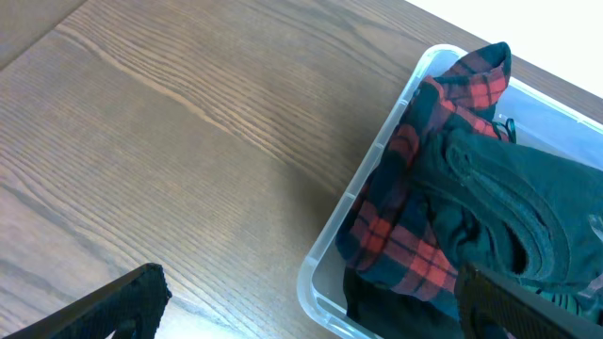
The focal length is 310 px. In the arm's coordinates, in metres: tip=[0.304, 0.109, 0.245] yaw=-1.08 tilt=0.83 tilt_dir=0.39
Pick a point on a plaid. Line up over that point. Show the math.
Plaid: at (388, 248)
Where the gripper would land: (275, 285)
Error right in the image ≈ 0.082 m
Error up in the image ≈ 0.028 m
Image right, in the arm's axes = (cos(yaw), sin(yaw)) = (cos(-1.08), sin(-1.08)) = (0.471, -0.882)
Image up, in the arm's axes = (-sin(yaw), cos(yaw)) = (0.882, 0.471)
Move = error right × image right + error up × image up = 0.082 × (0.471, -0.882) + 0.028 × (0.882, 0.471) = (0.063, -0.059) m
New position = tip + move = (0.304, 0.109) + (0.063, -0.059) = (0.367, 0.050) m
Distance to move = √(0.063² + (-0.059)²) = 0.086 m
Lined up already (within 0.02 m)? 0.086 ≥ 0.02, so no
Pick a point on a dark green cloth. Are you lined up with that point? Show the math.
Dark green cloth: at (515, 197)
Where the gripper would land: (275, 285)
Error right in the image ≈ 0.158 m
Error up in the image ≈ 0.058 m
Image right, in the arm's axes = (cos(yaw), sin(yaw)) = (cos(-1.08), sin(-1.08)) = (0.471, -0.882)
Image up, in the arm's axes = (-sin(yaw), cos(yaw)) = (0.882, 0.471)
Move = error right × image right + error up × image up = 0.158 × (0.471, -0.882) + 0.058 × (0.882, 0.471) = (0.126, -0.112) m
New position = tip + move = (0.304, 0.109) + (0.126, -0.112) = (0.430, -0.003) m
Distance to move = √(0.126² + (-0.112)²) = 0.169 m
Lined up (within 0.02 m)? 0.169 ≥ 0.02, so no
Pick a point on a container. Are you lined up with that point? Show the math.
Container: at (553, 128)
Where the gripper would land: (275, 285)
Error right in the image ≈ 0.259 m
Error up in the image ≈ 0.145 m
Image right, in the arm's axes = (cos(yaw), sin(yaw)) = (cos(-1.08), sin(-1.08)) = (0.471, -0.882)
Image up, in the arm's axes = (-sin(yaw), cos(yaw)) = (0.882, 0.471)
Move = error right × image right + error up × image up = 0.259 × (0.471, -0.882) + 0.145 × (0.882, 0.471) = (0.250, -0.160) m
New position = tip + move = (0.304, 0.109) + (0.250, -0.160) = (0.554, -0.051) m
Distance to move = √(0.250² + (-0.160)²) = 0.297 m
Lined up (within 0.02 m)? 0.297 ≥ 0.02, so no
